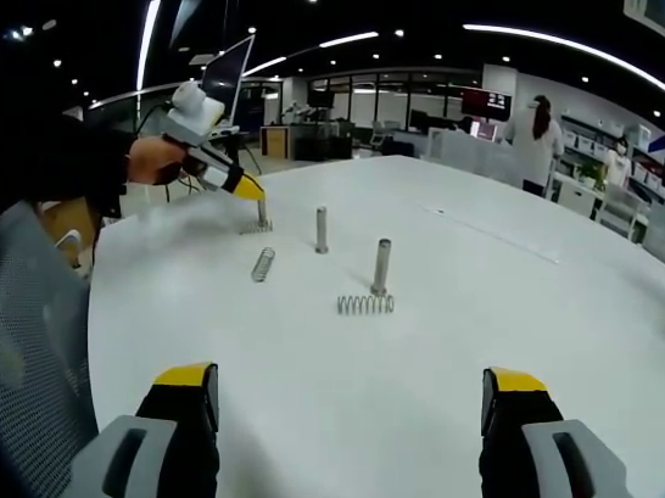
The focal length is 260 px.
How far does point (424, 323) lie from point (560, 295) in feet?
0.73

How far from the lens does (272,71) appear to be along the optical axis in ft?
17.80

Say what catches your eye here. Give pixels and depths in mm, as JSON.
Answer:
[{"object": "person", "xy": [540, 132], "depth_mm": 1460}, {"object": "pins", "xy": [323, 230], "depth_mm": 317}, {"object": "spring", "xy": [365, 305], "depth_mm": 240}]

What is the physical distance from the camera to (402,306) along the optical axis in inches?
9.48

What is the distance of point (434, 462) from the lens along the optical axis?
0.353 feet

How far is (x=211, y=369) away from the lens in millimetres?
84

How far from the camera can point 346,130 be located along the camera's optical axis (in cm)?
570.7

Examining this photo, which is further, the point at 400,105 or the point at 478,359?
the point at 400,105

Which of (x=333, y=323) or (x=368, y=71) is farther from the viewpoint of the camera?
(x=368, y=71)

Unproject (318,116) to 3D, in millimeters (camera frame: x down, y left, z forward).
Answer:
(-2742, 313, 4828)

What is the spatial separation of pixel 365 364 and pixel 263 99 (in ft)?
22.69

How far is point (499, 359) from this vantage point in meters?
0.17

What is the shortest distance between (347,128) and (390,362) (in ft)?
20.52

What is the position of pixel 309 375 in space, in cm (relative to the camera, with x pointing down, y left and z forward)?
(9.2, 1.7, 17.2)

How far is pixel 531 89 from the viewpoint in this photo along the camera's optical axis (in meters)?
3.31

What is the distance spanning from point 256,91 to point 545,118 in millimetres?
6185

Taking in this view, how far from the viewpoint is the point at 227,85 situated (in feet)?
1.70

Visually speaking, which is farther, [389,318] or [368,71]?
[368,71]
